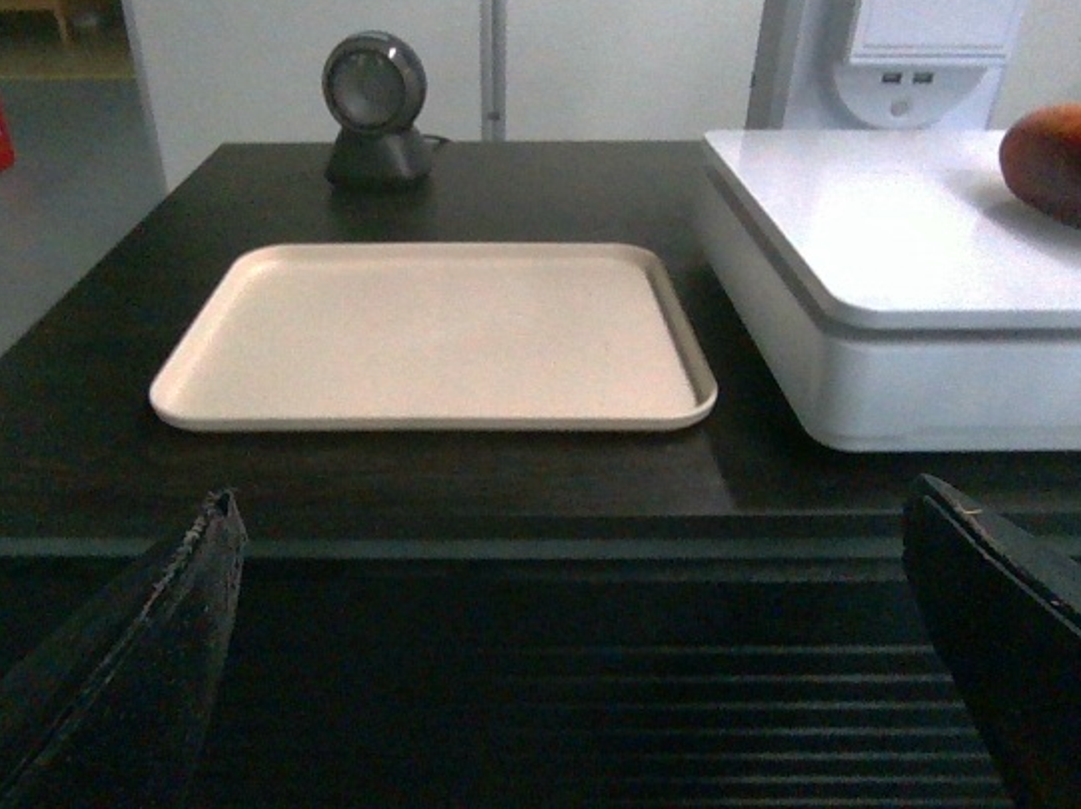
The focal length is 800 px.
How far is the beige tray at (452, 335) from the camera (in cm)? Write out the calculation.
Real span: about 30.5 cm
Endpoints: (182, 337), (692, 335)
Span in pixels = sqrt((692 - 182)^2 + (337 - 335)^2) = 510 px
Depth = focal length * real span / span in pixels = 800 * 30.5 / 510 = 47.8 cm
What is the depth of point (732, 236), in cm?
49.3
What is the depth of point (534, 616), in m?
0.369
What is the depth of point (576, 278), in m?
0.563
